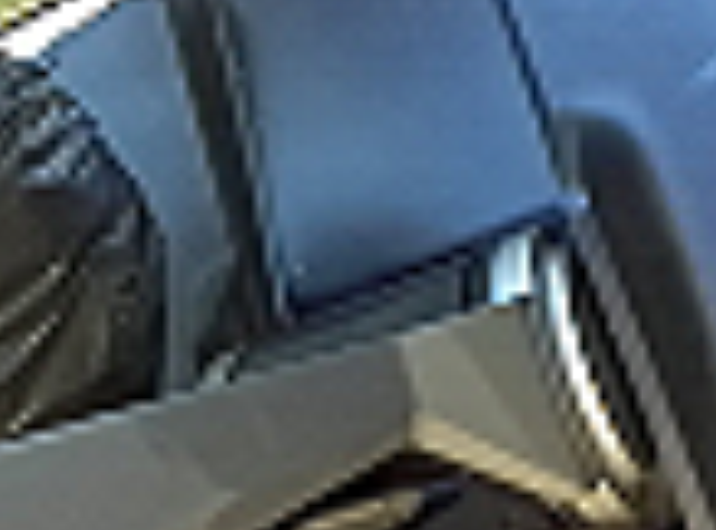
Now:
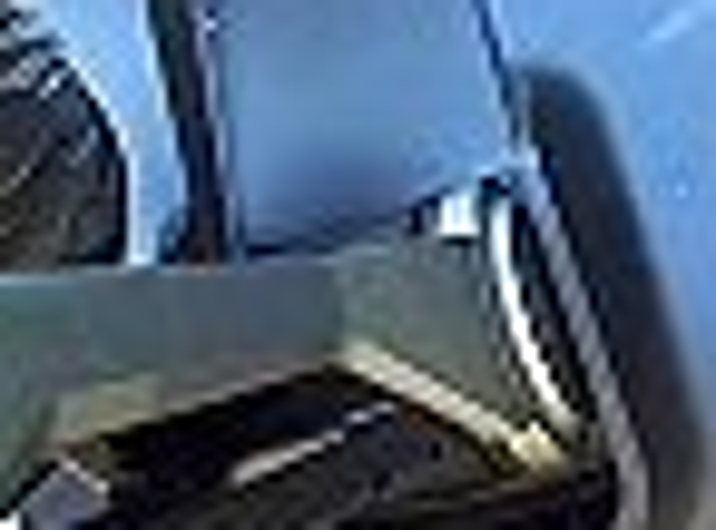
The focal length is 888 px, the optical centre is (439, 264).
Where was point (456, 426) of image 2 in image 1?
[526, 495]
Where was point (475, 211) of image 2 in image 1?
[531, 268]
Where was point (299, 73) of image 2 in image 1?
[336, 118]
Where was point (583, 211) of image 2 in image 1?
[634, 254]
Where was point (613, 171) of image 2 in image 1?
[663, 214]
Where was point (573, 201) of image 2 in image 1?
[624, 245]
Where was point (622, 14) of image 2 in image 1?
[666, 53]
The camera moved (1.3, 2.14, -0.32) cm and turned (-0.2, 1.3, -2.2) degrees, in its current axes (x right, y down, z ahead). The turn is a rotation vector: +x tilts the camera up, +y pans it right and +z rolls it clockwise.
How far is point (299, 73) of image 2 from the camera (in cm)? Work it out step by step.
In image 1: (336, 118)
Lens distortion: small
Corrected for the turn = (336, 118) rotated by (0.2, -1.3, 2.2) degrees = (321, 110)
Shift in y = 110 − 73 = 37 px
Pixels from centre = 110 − 264 = -154 px
Depth = (focal length × move down − pixels from centre × move ahead) / shift = (888 × 2.14 − (-154) × (-0.32)) / 37 = (1900.32 − 49.28) / 37 = 1851.04 / 37 = 50.0 cm
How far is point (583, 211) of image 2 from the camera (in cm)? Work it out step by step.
In image 1: (634, 254)
Lens distortion: small
Corrected for the turn = (634, 254) rotated by (0.2, -1.3, 2.2) degrees = (613, 258)
Shift in y = 258 − 211 = 47 px
Pixels from centre = 258 − 264 = -6 px
Depth = (focal length × move down − pixels from centre × move ahead) / shift = (888 × 2.14 − (-6) × (-0.32)) / 47 = (1900.32 − 1.92) / 47 = 1898.4 / 47 = 40.4 cm
